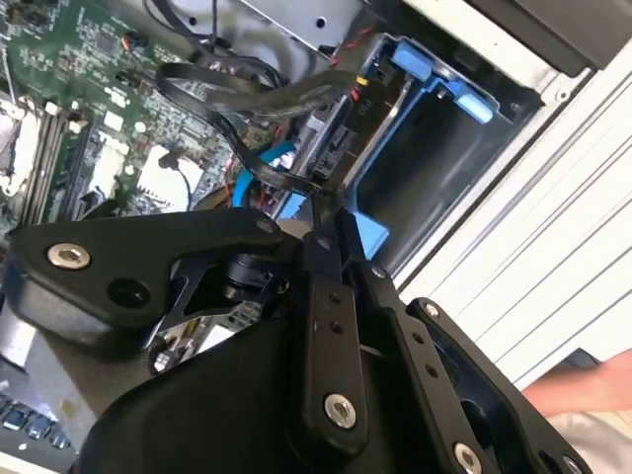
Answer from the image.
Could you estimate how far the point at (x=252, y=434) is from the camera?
63 millimeters
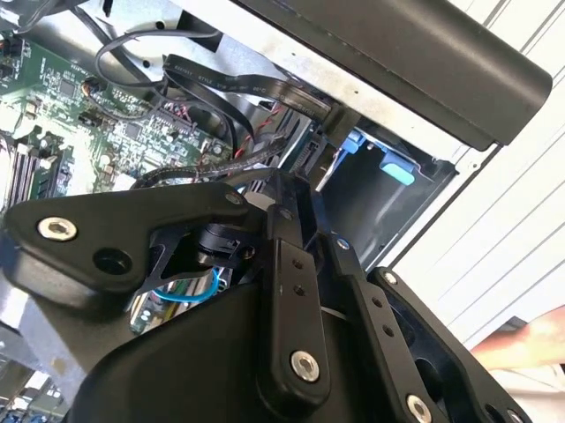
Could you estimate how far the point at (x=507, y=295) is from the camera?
397 millimeters
